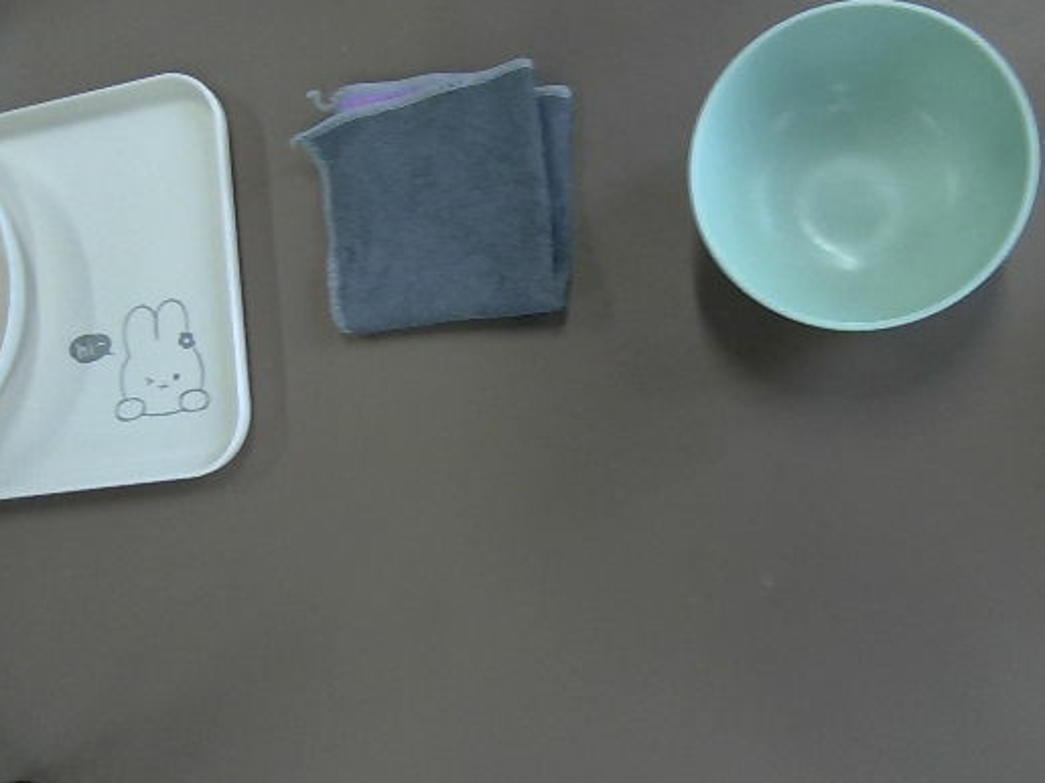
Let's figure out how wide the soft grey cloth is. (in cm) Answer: 13.2
